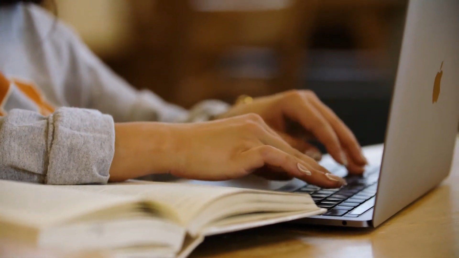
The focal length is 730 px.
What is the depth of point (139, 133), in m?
0.681
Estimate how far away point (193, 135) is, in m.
0.685
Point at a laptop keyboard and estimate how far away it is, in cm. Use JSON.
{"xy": [346, 194], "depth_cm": 71.6}
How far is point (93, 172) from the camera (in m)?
0.646
